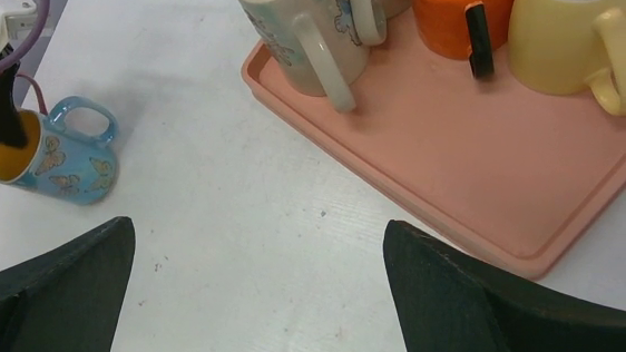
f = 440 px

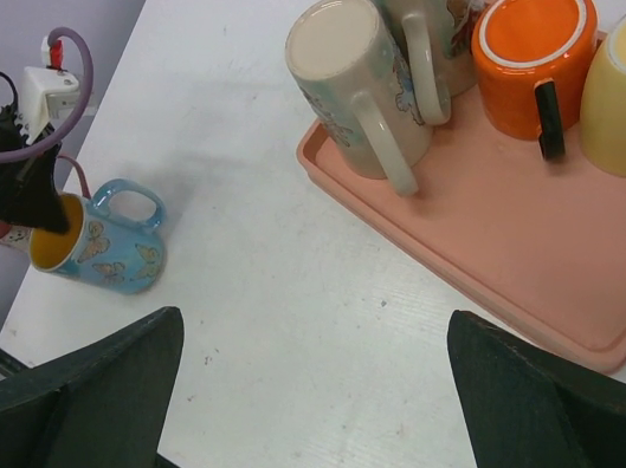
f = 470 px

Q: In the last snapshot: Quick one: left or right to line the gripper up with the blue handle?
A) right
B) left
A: B
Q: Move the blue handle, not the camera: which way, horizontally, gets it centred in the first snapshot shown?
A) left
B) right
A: B
